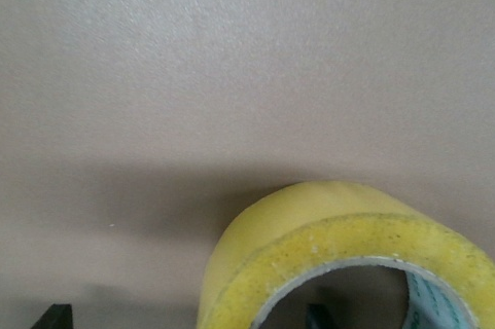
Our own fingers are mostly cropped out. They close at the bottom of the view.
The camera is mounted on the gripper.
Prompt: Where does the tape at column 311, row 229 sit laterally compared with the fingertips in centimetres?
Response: Right 3.9 cm

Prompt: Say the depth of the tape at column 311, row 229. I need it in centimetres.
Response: 11.7 cm

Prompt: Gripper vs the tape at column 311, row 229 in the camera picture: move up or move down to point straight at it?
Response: Up

